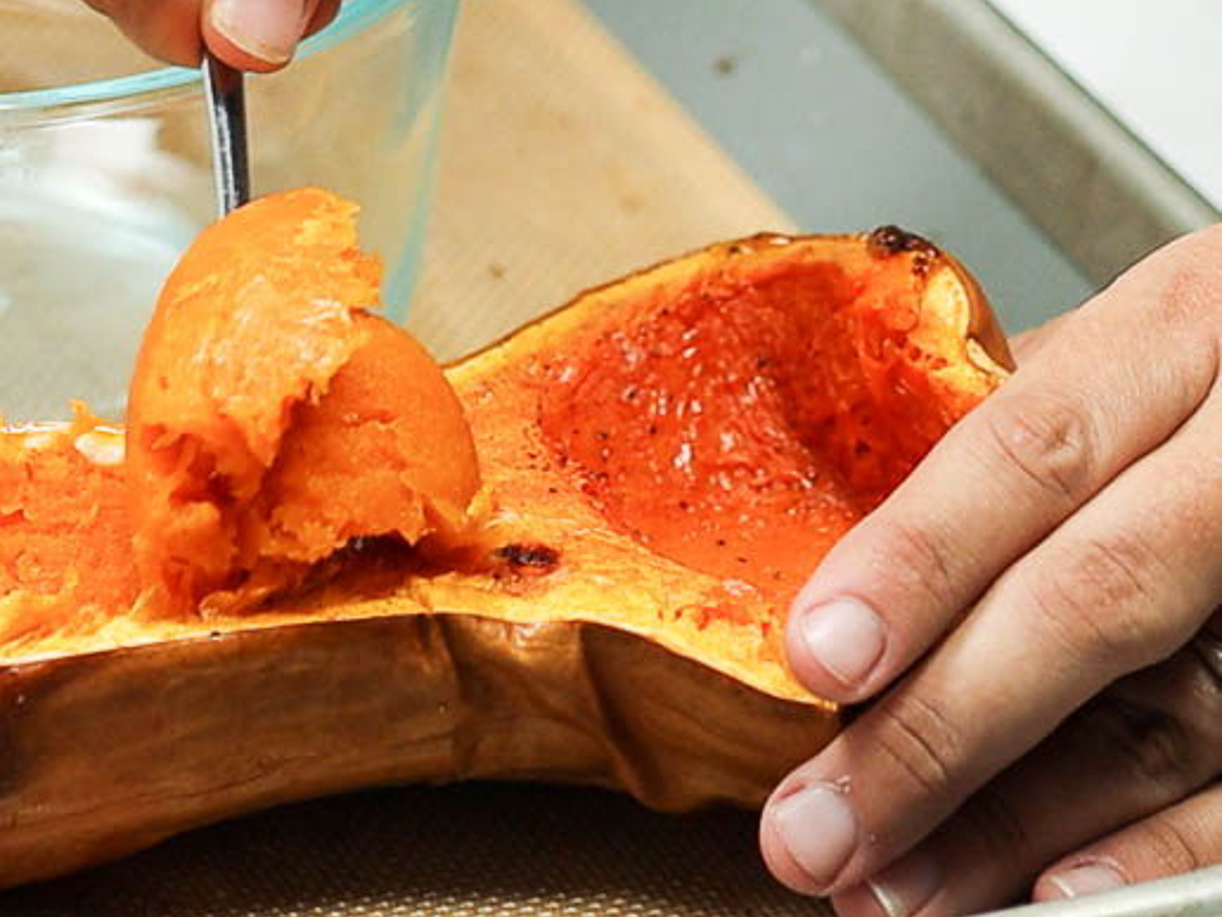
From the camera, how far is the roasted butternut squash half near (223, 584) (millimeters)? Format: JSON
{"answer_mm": 621}
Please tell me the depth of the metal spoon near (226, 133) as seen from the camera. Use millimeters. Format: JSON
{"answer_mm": 660}
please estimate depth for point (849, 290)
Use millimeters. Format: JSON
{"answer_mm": 672}
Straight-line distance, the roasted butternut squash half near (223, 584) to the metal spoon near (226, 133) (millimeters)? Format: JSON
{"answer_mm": 77}
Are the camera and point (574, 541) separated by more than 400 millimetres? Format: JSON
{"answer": true}
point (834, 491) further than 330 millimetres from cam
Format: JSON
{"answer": true}
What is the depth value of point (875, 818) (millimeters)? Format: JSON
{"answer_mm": 610}
